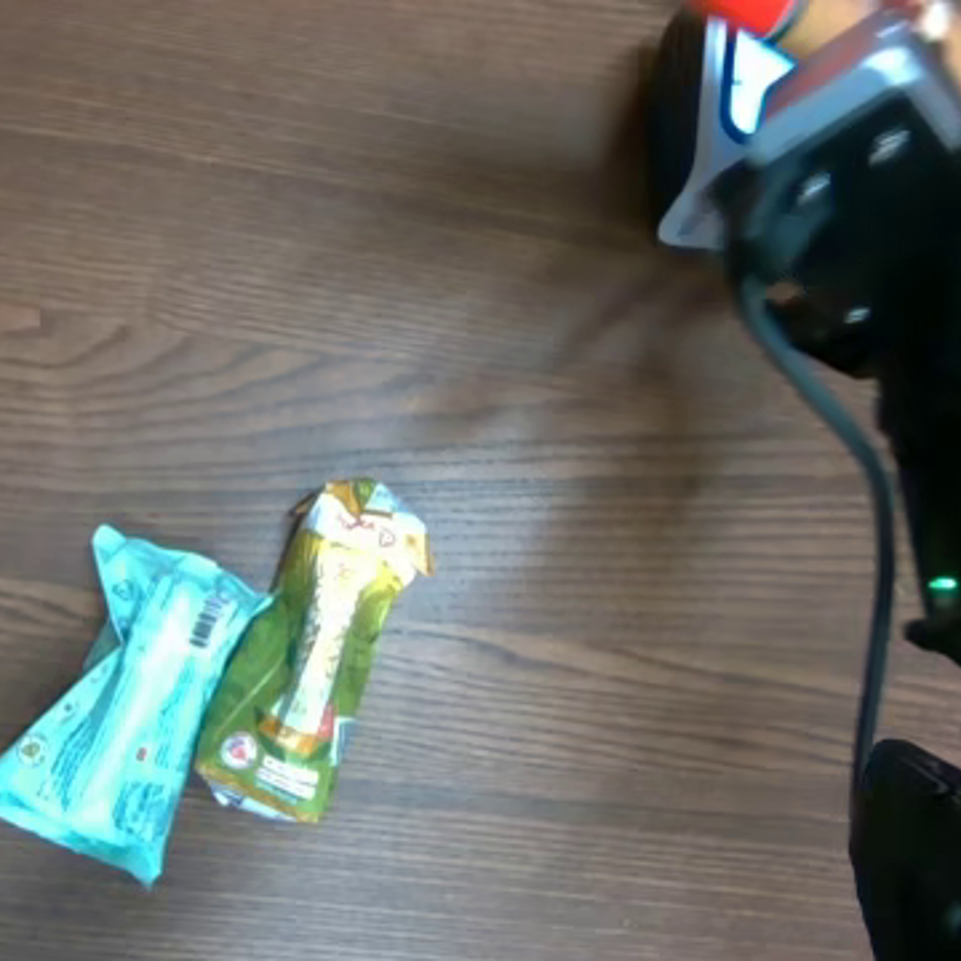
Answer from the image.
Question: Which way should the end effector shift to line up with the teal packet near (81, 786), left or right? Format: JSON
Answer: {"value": "left"}

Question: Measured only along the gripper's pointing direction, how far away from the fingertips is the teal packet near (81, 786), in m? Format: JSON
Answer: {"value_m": 0.178}

